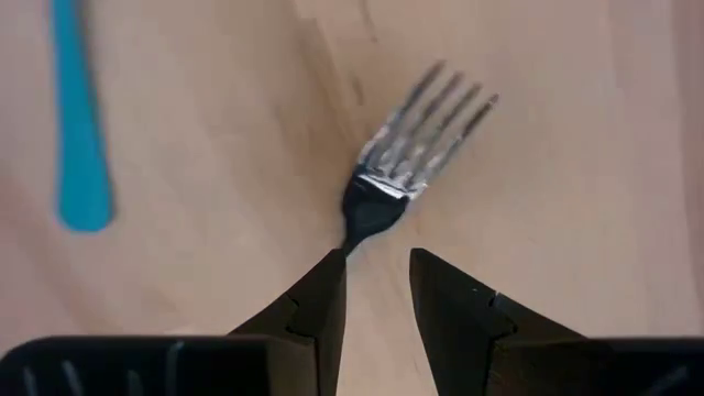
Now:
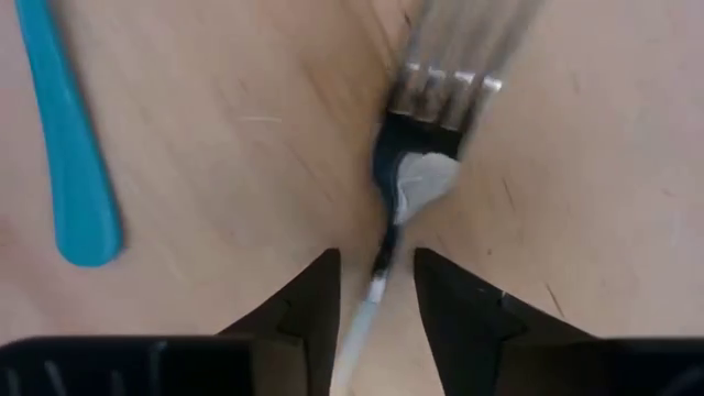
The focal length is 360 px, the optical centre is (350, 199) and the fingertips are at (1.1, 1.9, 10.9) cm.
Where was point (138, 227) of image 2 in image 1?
[127, 205]
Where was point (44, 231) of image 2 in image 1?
[48, 199]
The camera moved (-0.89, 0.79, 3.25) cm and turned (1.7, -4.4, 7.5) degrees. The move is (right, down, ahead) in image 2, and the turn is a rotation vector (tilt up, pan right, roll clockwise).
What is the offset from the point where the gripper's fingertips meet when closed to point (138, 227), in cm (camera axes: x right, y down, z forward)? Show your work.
Match in image 1: (127, 205)
Lens distortion: small
Corrected for the turn = (127, 205) rotated by (-1.7, 4.4, -7.5) degrees = (166, 241)
Disparity in x = 166 - 138 = 28 px
Pixels from centre = 166 - 350 = -184 px
Depth = (focal length · move right - pixels from centre · move ahead) / disparity = (360 · (-0.89) - (-184) · 3.25) / 28 = (-320.4 - (-598)) / 28 = 277.6 / 28 = 9.9 cm
Right of the camera = (x - centre x) · depth / focal length = (138 - 350) · 9.9 / 360 = -5.8 cm
Down from the camera = (y - centre y) · depth / focal length = (227 - 199) · 9.9 / 360 = 0.8 cm
From the fingertips = (right, down, depth) - fingertips = (-5.8, 0.8, 9.9) - (1.1, 1.9, 10.9) = (-6.9, -1.1, -1.0) cm
Between the fingers? no
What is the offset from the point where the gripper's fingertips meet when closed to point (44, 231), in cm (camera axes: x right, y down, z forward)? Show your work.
Match in image 1: (48, 199)
Lens distortion: small
Corrected for the turn = (48, 199) rotated by (-1.7, 4.4, -7.5) degrees = (95, 245)
Disparity in x = 95 - 44 = 51 px
Pixels from centre = 95 - 350 = -255 px
Depth = (focal length · move right - pixels from centre · move ahead) / disparity = (360 · (-0.89) - (-255) · 3.25) / 51 = (-320.4 - (-828.75)) / 51 = 508.35 / 51 = 10.0 cm
Right of the camera = (x - centre x) · depth / focal length = (44 - 350) · 10.0 / 360 = -8.5 cm
Down from the camera = (y - centre y) · depth / focal length = (231 - 199) · 10.0 / 360 = 0.9 cm
From the fingertips = (right, down, depth) - fingertips = (-8.5, 0.9, 10.0) - (1.1, 1.9, 10.9) = (-9.6, -1.0, -0.9) cm
Between the fingers? no
